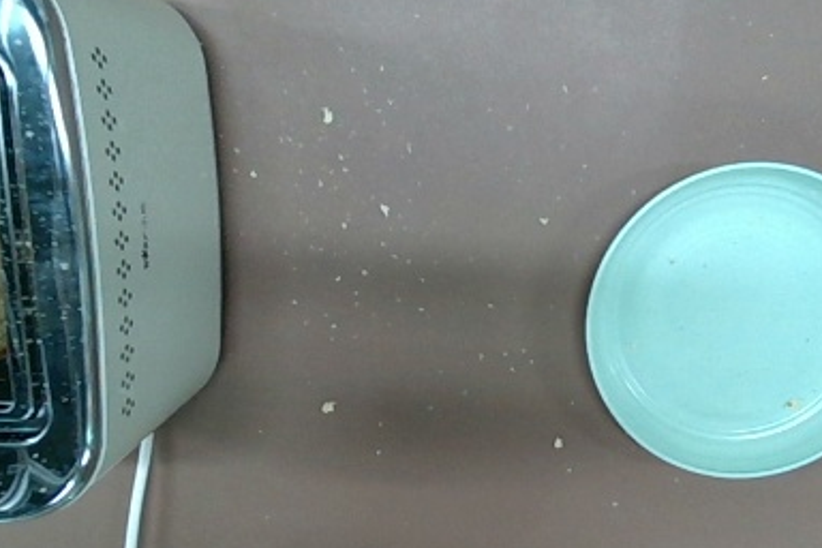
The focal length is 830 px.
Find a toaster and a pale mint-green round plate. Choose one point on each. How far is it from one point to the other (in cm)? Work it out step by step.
Toaster: at (82, 71), depth: about 33.8 cm
Pale mint-green round plate: at (748, 322), depth: about 52.4 cm
Gap in the image plane: about 34.4 cm
Depth gap = 52.4 - 33.8 = 18.6 cm
Distance = sqrt(gap in the image plane^2 + depth gap^2) = sqrt(34.4^2 + 18.6^2) = 39.1 cm
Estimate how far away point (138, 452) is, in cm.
54.4
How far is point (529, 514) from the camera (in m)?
0.558
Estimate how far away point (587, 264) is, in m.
0.522
